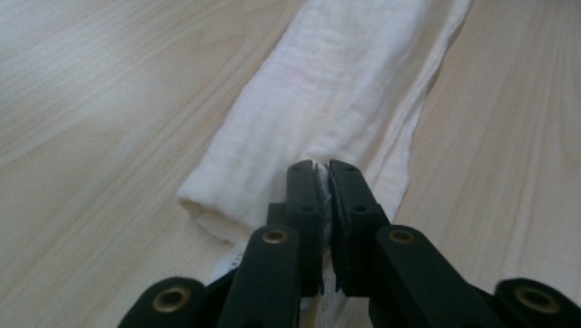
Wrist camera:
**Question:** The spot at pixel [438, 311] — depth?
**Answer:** 4.9 cm.

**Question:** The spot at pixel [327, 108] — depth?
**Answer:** 13.5 cm.

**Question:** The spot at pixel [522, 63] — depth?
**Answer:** 16.8 cm.

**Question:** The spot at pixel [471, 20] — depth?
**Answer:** 18.7 cm.

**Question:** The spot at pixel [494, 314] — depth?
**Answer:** 4.9 cm.

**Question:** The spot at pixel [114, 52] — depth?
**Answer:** 16.2 cm.

